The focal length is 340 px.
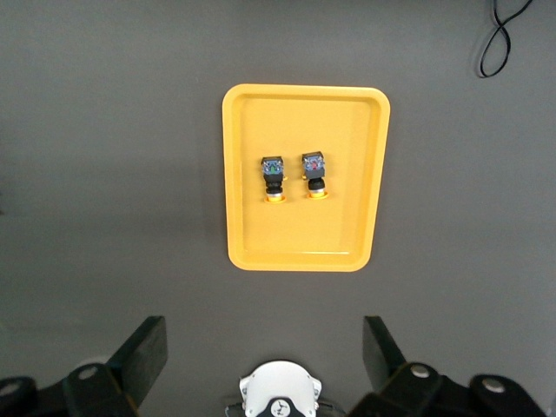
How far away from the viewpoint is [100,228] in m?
0.64

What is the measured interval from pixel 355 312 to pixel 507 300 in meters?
0.32

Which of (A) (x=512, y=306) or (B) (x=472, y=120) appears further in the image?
(A) (x=512, y=306)

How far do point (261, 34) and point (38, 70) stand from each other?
1.192 feet

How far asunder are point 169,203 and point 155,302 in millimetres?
230

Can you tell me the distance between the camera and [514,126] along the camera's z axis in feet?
1.86

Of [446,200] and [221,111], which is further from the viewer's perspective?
[446,200]

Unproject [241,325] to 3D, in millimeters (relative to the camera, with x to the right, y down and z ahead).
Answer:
(-83, 250, 726)

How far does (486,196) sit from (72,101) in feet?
2.45

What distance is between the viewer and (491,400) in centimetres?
8.9

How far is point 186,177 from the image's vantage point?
1.976 feet

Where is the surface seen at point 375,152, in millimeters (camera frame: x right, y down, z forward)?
(159, -96, 560)

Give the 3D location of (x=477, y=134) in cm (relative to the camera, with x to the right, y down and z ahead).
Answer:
(33.8, -13.0, 57.2)

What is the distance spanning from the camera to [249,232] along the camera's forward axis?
25.25 inches

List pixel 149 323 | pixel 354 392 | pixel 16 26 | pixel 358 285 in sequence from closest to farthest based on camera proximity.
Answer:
pixel 149 323, pixel 16 26, pixel 358 285, pixel 354 392

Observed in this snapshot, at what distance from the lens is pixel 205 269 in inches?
26.53

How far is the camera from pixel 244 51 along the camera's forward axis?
0.52 metres

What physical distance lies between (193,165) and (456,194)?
480 millimetres

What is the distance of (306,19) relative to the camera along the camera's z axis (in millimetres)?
507

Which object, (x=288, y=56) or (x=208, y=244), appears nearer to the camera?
(x=288, y=56)

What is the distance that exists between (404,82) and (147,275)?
1.959ft

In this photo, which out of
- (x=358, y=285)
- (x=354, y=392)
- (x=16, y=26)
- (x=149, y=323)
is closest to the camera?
(x=149, y=323)

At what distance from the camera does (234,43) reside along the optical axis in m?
0.52
